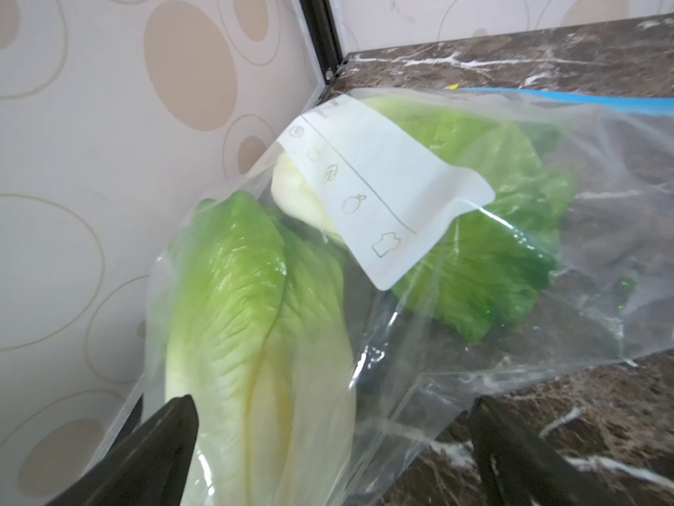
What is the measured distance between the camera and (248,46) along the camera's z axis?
13.09 inches

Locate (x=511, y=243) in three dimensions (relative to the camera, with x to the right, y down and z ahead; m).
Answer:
(0.063, -0.003, 0.104)

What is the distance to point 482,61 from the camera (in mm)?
312

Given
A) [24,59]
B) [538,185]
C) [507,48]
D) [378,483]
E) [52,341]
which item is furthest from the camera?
[507,48]

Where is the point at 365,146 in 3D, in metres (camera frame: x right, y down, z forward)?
(0.013, -0.049, 0.138)

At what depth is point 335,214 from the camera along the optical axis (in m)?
0.128

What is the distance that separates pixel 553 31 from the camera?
30.3 cm

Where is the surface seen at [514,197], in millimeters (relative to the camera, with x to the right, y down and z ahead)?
(66, -19, 107)

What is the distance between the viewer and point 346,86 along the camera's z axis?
1.207 ft

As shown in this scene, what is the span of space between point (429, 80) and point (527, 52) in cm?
9.6

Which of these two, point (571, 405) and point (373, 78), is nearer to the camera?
point (571, 405)

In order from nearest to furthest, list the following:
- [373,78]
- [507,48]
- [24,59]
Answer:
[24,59] → [507,48] → [373,78]

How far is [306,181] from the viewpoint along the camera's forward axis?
0.503 feet

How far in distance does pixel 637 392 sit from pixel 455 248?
0.437 feet

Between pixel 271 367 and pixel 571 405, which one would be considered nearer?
pixel 271 367

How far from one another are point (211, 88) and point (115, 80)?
0.094m

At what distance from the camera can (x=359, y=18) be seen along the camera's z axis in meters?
0.405

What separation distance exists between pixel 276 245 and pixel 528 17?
1.337 feet

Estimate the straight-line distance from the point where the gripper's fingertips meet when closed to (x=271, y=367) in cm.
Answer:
4.0

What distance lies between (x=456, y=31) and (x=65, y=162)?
1.469ft

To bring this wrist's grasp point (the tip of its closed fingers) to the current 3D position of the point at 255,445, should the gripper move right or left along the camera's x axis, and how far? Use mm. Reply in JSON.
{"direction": "left", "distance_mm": 31}

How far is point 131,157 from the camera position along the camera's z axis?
24.4 cm

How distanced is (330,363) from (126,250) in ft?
0.755

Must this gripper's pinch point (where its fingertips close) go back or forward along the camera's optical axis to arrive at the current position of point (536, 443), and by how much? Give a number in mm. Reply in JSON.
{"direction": "back", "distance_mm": 23}

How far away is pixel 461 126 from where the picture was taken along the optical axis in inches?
5.03

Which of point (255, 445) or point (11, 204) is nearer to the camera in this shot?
point (255, 445)

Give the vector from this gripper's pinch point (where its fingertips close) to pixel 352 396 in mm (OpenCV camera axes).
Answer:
(9, 17, 47)
